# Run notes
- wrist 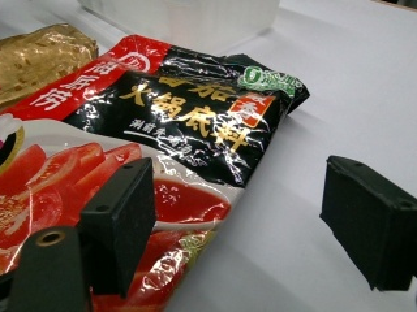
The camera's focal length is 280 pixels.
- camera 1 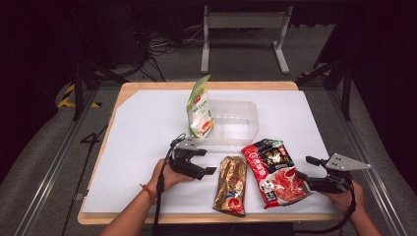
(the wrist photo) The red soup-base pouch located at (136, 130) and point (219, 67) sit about 3.1 inches from each other.
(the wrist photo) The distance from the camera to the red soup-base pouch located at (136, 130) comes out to 5.6 inches.
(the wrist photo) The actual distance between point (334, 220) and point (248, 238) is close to 2.2 inches.
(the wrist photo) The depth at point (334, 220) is 3.6 inches.
